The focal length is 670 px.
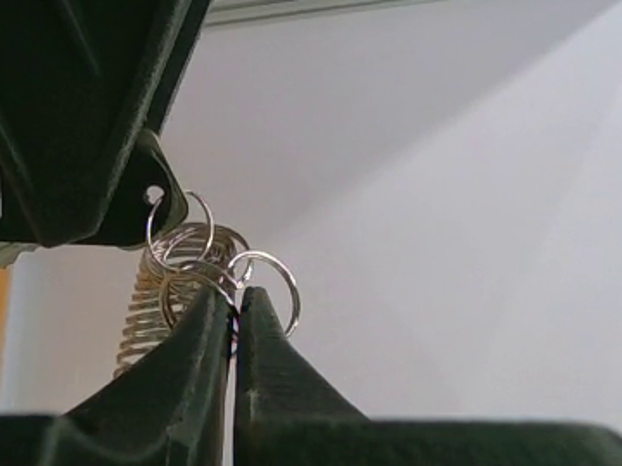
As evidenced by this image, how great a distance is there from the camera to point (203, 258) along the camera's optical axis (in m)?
0.167

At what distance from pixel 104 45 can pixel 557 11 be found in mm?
933

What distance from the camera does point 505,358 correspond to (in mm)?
776

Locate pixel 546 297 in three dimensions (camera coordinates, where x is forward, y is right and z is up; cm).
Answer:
(79.6, 27.0, -7.4)

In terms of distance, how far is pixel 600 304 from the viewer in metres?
0.788

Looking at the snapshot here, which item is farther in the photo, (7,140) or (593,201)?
(593,201)

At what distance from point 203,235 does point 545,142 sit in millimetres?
773

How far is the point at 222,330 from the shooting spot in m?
0.117

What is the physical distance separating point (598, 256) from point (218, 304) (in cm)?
76.4

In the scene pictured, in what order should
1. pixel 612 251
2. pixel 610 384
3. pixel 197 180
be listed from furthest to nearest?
pixel 197 180 > pixel 612 251 > pixel 610 384

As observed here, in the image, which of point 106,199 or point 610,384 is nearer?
point 106,199

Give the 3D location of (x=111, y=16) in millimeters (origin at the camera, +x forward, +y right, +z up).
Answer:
(116, -36, 39)

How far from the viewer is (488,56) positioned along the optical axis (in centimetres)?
91.7

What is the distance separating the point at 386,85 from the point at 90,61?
827 mm

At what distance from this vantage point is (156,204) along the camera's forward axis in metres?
0.138

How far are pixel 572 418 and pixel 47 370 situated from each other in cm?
60.9

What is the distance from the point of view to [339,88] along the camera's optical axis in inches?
36.24

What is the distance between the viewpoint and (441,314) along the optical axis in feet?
2.624

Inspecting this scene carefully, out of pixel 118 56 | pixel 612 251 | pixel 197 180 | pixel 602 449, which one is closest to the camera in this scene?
pixel 602 449

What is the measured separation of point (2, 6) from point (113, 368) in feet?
2.440

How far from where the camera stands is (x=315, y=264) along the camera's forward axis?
83.4 cm

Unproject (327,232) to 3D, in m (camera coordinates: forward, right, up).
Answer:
(0.848, 0.019, 0.001)

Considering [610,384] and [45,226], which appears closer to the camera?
[45,226]
